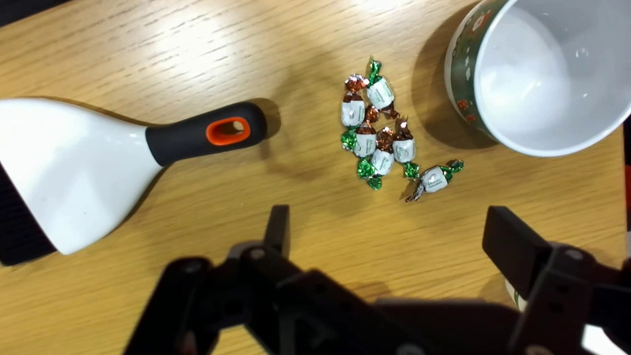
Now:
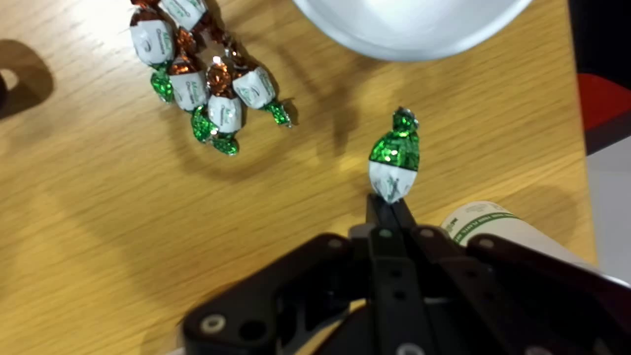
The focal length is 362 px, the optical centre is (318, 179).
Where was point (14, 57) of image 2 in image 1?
[266, 108]
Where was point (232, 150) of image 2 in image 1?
[378, 186]
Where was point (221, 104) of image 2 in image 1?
[383, 156]
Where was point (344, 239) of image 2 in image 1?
on the gripper
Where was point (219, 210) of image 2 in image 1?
[354, 226]
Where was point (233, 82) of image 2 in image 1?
[394, 142]
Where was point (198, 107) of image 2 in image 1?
[367, 156]
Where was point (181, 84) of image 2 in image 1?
[363, 140]
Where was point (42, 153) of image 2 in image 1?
[255, 169]
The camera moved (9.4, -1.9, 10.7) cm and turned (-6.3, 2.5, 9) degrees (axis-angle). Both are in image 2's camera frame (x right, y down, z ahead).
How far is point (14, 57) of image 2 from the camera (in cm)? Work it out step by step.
Match in image 1: (266, 108)
Lens distortion: small
Corrected for the turn = (266, 108) rotated by (6.3, -2.5, -9) degrees = (234, 76)
Shift in x = 234 - 14 = 220 px
Pixels from centre = 234 - 318 = -84 px
Depth = (focal length * move right - pixels from centre * move ahead) / shift = (362 * 9.4 - (-84) * 10.7) / 220 = (3402.8 - (-898.8)) / 220 = 4301.6 / 220 = 19.6 cm
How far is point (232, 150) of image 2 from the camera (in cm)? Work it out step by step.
Match in image 1: (378, 186)
Lens distortion: small
Corrected for the turn = (378, 186) rotated by (6.3, -2.5, -9) degrees = (359, 138)
Shift in x = 359 - 232 = 127 px
Pixels from centre = 359 - 318 = 41 px
Depth = (focal length * move right - pixels from centre * move ahead) / shift = (362 * 9.4 - 41 * 10.7) / 127 = (3402.8 - 438.7) / 127 = 2964.1 / 127 = 23.3 cm
